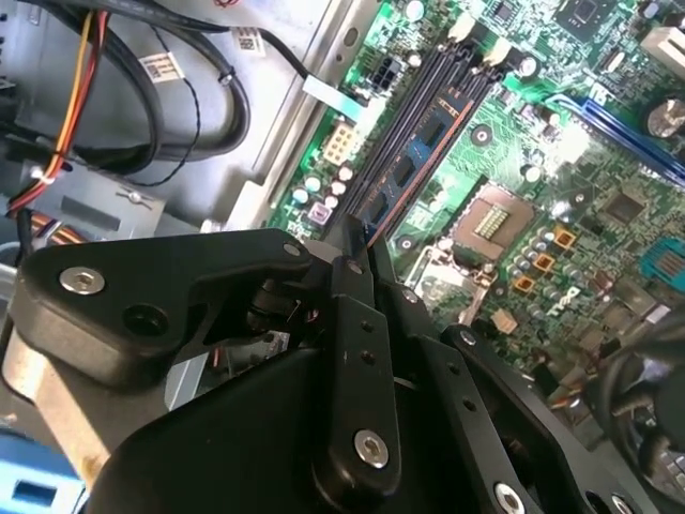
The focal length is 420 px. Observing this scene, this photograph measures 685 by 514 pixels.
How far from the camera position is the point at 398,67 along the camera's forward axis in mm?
200

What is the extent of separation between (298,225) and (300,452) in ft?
0.63

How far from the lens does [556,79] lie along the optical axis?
0.709ft

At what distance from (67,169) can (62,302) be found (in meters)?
0.15

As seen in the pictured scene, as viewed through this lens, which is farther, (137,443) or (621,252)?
(621,252)

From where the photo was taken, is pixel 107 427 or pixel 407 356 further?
pixel 407 356

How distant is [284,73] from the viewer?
0.729 ft

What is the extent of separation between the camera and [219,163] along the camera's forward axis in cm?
24.4

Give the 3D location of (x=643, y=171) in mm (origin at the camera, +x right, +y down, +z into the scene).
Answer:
(175, -49, 243)

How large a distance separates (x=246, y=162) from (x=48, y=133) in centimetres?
10.8

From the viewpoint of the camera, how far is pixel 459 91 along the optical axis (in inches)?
8.32

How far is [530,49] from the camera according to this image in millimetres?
209

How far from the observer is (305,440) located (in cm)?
6.8

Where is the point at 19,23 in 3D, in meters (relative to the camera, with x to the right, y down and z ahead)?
(-0.155, -0.113, 0.203)

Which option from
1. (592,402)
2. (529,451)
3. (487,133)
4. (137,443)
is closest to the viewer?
(137,443)

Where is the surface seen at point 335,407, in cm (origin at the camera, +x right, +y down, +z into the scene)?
(-0.1, 2.4, 6.7)

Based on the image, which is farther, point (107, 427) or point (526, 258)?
point (526, 258)

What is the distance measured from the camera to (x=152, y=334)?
6.8 centimetres

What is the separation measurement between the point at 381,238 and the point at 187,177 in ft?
0.47

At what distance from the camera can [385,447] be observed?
2.52 inches

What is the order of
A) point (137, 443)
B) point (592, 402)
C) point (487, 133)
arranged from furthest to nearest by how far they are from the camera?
point (592, 402), point (487, 133), point (137, 443)

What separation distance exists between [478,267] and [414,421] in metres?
0.20

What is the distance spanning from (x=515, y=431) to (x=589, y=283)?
0.23 meters
